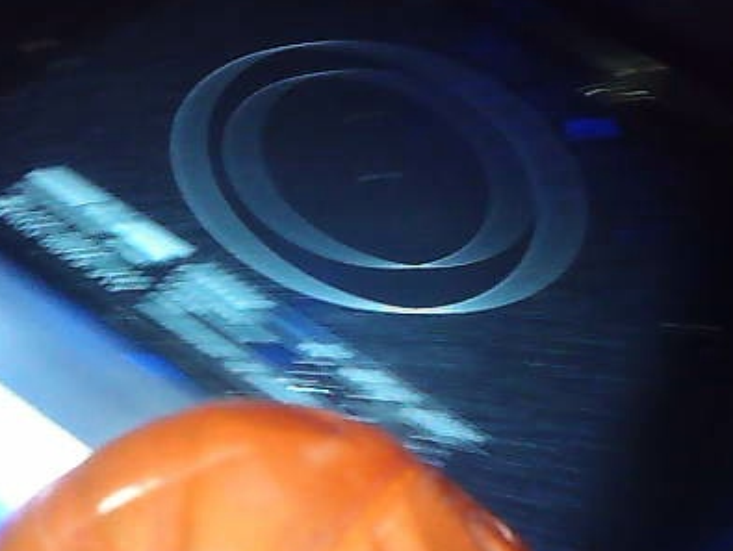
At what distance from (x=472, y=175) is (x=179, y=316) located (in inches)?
5.68

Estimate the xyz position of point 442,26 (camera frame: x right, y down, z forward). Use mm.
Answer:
(37, -123, 424)

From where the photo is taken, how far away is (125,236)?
298mm

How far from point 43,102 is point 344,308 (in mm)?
148

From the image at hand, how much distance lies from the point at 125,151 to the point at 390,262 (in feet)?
0.365

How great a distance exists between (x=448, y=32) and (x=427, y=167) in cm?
9.9

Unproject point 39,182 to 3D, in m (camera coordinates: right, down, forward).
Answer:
(-0.120, -0.034, 0.306)

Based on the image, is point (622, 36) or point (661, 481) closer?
point (661, 481)

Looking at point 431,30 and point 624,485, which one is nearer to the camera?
point 624,485

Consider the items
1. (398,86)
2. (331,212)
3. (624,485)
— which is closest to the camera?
(624,485)

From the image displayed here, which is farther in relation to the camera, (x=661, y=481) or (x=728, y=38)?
(x=728, y=38)

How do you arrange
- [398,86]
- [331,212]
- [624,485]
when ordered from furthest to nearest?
[398,86]
[331,212]
[624,485]

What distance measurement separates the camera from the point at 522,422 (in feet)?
0.929

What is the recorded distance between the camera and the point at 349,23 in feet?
1.352

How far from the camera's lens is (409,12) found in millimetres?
427

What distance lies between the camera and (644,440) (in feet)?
0.941

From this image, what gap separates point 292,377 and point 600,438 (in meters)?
0.105

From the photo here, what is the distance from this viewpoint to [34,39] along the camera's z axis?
352 millimetres

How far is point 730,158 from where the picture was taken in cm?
39.9

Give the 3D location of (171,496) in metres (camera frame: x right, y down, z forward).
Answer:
(-0.019, 0.021, 0.079)

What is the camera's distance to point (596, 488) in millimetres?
272

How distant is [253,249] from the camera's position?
12.10 inches

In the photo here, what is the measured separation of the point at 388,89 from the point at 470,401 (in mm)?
164
